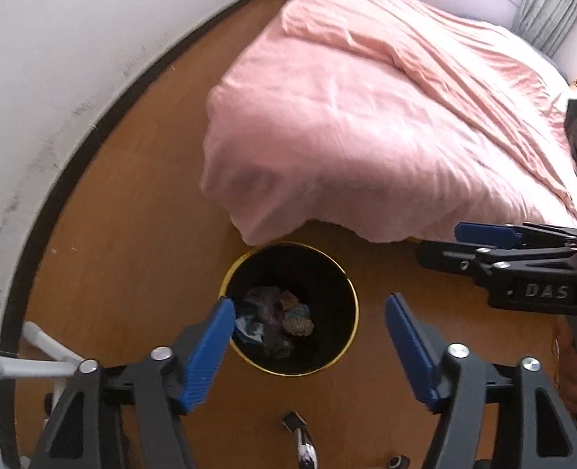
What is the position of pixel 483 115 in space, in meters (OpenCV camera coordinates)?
(0.590, -0.367, 0.612)

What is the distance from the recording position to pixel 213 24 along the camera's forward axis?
1.235 m

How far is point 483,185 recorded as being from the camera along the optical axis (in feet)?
1.329

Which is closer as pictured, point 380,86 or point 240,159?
point 240,159

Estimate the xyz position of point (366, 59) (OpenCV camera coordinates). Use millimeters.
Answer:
(193, -448, 565)

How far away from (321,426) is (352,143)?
2.170 feet

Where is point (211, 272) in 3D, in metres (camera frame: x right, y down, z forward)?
(-0.203, 0.099, 0.694)

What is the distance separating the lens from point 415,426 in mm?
588

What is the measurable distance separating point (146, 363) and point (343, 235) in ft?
2.519

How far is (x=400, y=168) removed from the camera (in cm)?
38.3

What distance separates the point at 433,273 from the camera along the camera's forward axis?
811mm

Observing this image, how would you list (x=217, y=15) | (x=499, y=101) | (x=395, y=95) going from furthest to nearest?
1. (x=217, y=15)
2. (x=499, y=101)
3. (x=395, y=95)

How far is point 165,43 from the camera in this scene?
2.994 feet

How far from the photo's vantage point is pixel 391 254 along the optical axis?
2.673 feet

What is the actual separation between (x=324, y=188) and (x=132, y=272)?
1.862 feet

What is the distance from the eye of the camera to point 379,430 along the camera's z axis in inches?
22.76

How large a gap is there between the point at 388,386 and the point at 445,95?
2.709 ft

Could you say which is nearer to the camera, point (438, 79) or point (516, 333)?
point (438, 79)

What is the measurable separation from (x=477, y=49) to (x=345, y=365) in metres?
1.734

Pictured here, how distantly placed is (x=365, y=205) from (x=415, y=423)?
2.217ft

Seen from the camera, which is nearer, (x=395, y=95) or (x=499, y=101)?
(x=395, y=95)

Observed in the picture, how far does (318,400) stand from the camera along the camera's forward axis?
600 millimetres

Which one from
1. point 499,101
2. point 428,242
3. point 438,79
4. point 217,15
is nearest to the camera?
point 428,242
